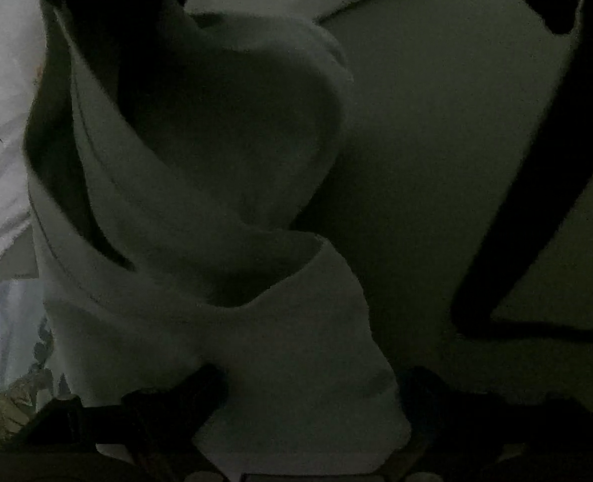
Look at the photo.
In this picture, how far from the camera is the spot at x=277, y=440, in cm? approx. 12 cm
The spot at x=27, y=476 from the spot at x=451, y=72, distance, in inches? approx. 13 in
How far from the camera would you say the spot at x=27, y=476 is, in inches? approx. 2 in
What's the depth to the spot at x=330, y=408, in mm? approx. 121 mm
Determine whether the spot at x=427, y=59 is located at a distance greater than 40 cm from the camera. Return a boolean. false
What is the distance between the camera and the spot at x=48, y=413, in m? approx. 0.08 m
